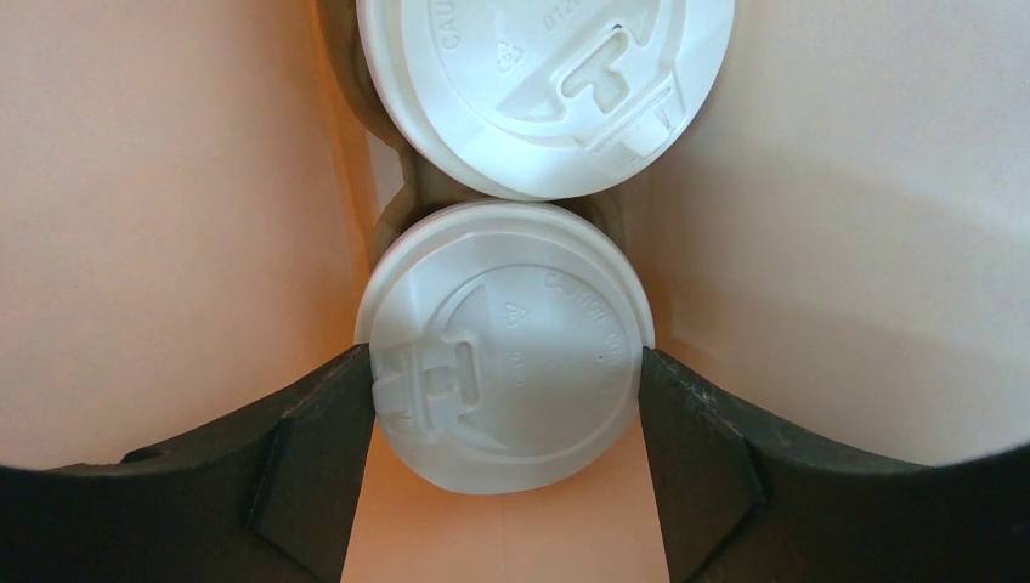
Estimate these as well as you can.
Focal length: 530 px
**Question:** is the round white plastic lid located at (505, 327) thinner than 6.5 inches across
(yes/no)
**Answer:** yes

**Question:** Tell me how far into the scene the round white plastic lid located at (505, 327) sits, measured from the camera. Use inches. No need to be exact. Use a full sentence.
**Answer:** The depth of the round white plastic lid located at (505, 327) is 6 inches.

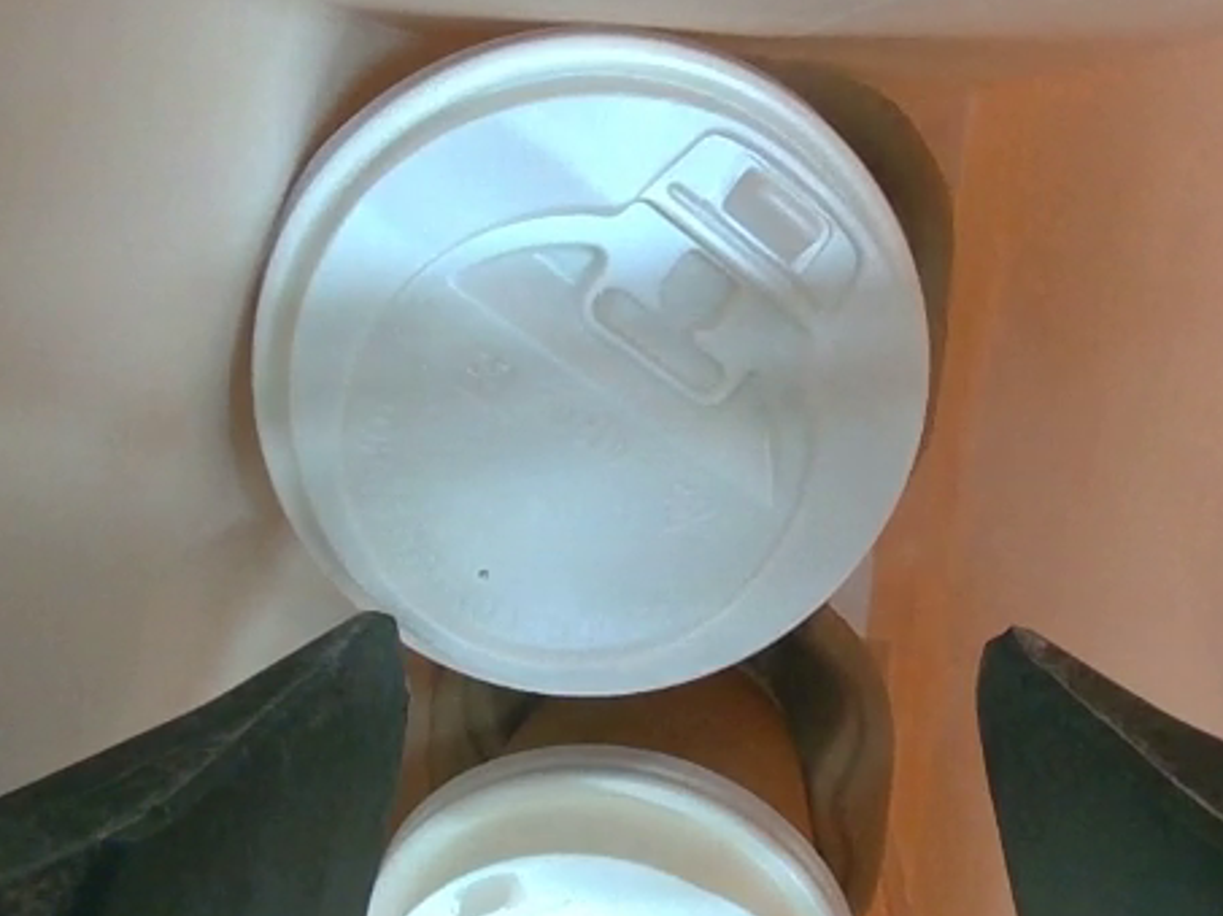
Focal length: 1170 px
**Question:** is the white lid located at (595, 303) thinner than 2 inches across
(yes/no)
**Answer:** no

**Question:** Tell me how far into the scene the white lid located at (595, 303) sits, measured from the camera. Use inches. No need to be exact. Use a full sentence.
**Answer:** The depth of the white lid located at (595, 303) is 5 inches.

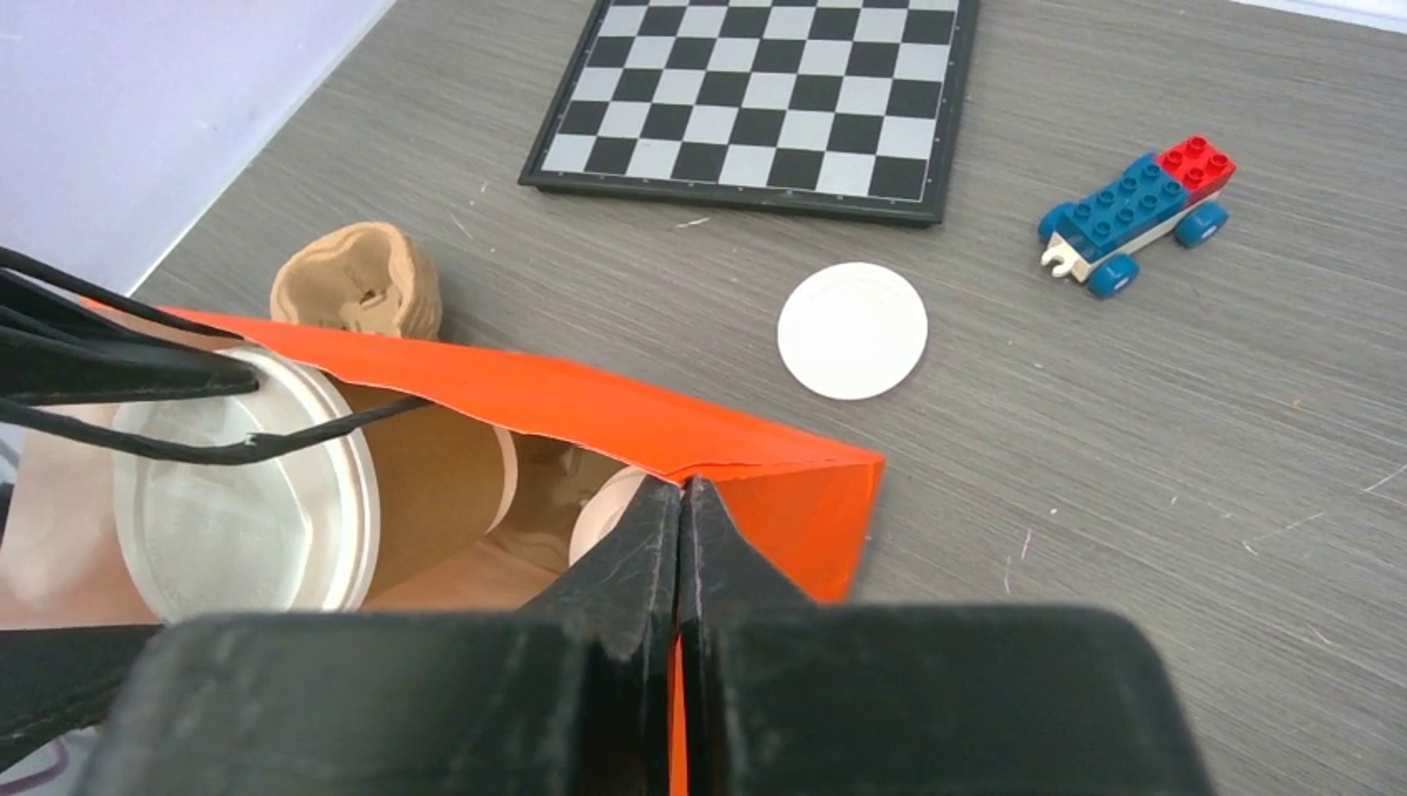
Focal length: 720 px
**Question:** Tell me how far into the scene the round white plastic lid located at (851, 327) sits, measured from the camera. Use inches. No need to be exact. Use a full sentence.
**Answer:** The depth of the round white plastic lid located at (851, 327) is 18 inches.

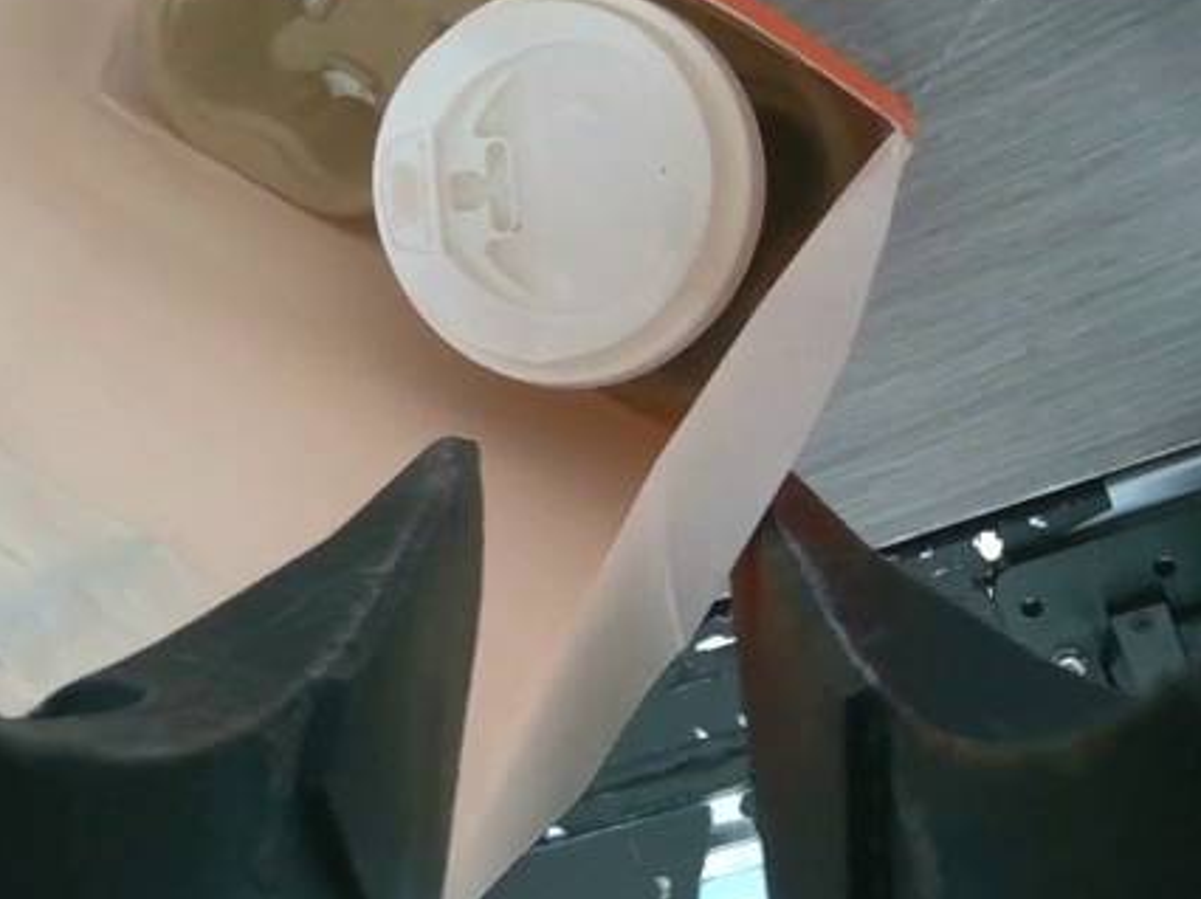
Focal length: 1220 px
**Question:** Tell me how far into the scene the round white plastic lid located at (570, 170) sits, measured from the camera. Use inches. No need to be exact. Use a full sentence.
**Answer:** The depth of the round white plastic lid located at (570, 170) is 10 inches.

